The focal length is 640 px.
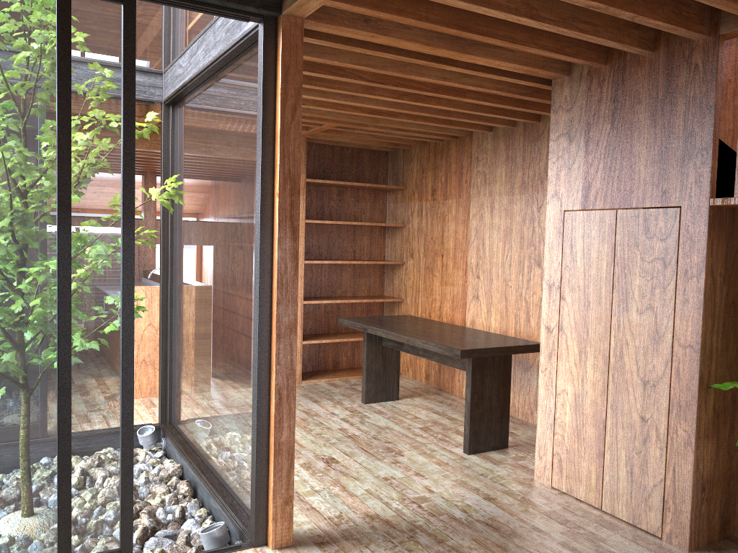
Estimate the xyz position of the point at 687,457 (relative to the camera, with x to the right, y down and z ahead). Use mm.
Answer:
(1393, 802, 2886)

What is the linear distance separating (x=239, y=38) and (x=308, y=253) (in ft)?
11.6

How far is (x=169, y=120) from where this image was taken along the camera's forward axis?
4451 millimetres

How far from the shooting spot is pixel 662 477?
118 inches

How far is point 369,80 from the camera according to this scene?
3.76m

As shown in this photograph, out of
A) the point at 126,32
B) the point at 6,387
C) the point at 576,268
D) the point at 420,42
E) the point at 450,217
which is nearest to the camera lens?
the point at 6,387

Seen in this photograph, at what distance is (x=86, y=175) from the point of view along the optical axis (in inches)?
94.5

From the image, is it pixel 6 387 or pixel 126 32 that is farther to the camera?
pixel 126 32

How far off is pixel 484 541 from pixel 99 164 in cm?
231

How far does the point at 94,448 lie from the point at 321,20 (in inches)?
78.1

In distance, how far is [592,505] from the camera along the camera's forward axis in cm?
336

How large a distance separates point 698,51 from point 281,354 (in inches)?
89.4

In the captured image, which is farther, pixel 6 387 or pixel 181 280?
pixel 181 280

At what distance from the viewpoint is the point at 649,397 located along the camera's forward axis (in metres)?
3.06

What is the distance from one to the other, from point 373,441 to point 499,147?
257 centimetres

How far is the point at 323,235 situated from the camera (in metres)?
6.44

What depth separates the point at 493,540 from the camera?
2.95 metres

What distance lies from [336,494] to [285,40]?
2.29 meters

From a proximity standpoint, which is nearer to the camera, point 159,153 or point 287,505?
point 287,505

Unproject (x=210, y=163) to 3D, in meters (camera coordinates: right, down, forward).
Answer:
(-0.97, -0.67, 3.65)

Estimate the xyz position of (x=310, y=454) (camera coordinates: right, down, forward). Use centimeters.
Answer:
(-44, 111, 404)

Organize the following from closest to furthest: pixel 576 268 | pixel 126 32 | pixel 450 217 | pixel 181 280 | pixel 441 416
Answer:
pixel 126 32 → pixel 576 268 → pixel 181 280 → pixel 441 416 → pixel 450 217

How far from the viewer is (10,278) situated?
2.26 metres
